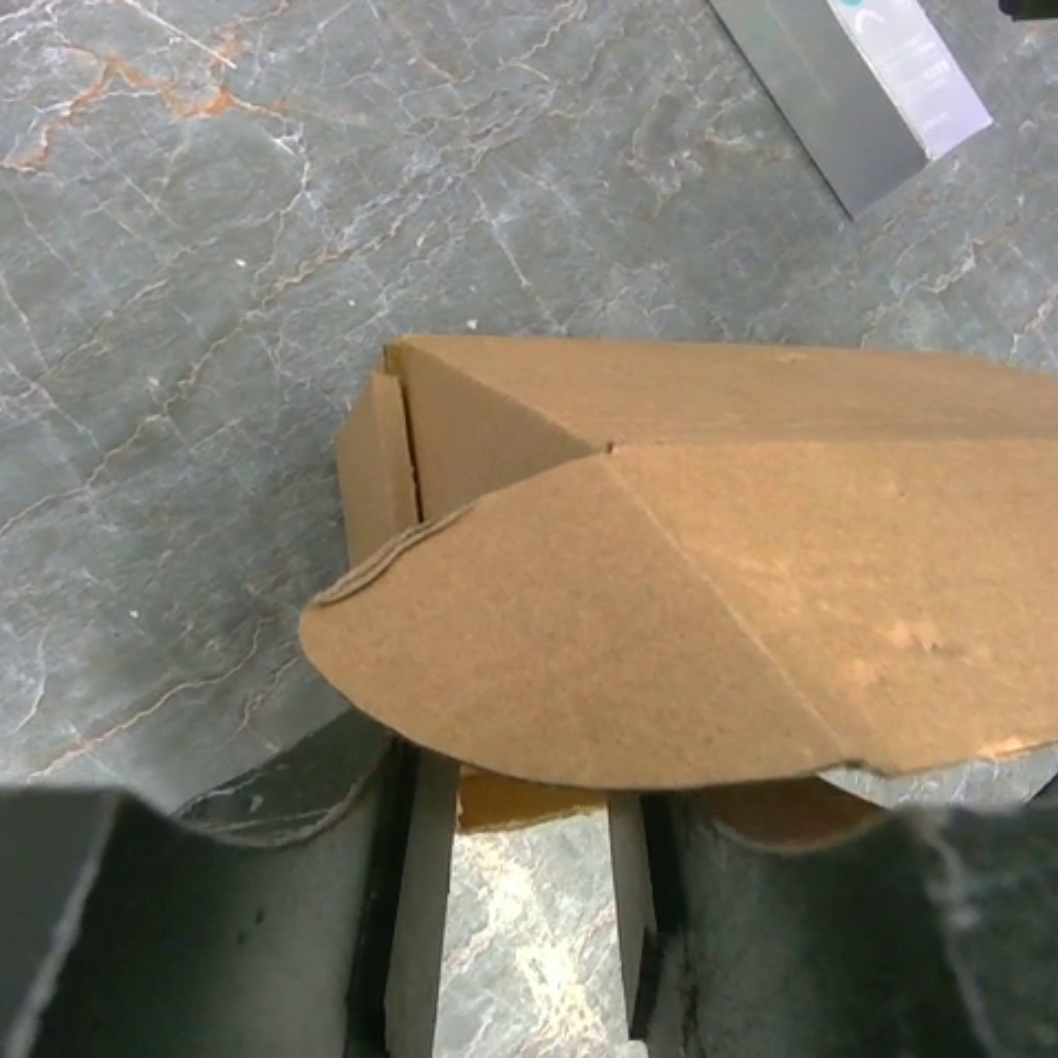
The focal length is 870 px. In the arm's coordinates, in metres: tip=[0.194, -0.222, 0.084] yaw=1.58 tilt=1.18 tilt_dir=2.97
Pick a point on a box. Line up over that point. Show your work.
Box: at (865, 78)
Going straight down, the gripper lands at: (529, 643)
Gap right in the picture ≈ 0.136 m
Gap up in the picture ≈ 0.200 m
Picture right, in the arm's axes = (cos(yaw), sin(yaw)) = (cos(1.58), sin(1.58)) = (-0.009, 1.000)
Picture up, in the arm's axes = (-sin(yaw), cos(yaw)) = (-1.000, -0.009)
Move = gap right · picture right + gap up · picture up = 0.136 · (-0.009, 1.000) + 0.200 · (-1.000, -0.009) = (-0.201, 0.134) m
Goal = tip + move = (0.194, -0.222) + (-0.201, 0.134) = (-0.007, -0.088) m
Distance to move = √((-0.201)² + 0.134²) = 0.242 m
Lined up already (within 0.02 m)? 0.242 ≥ 0.02, so no
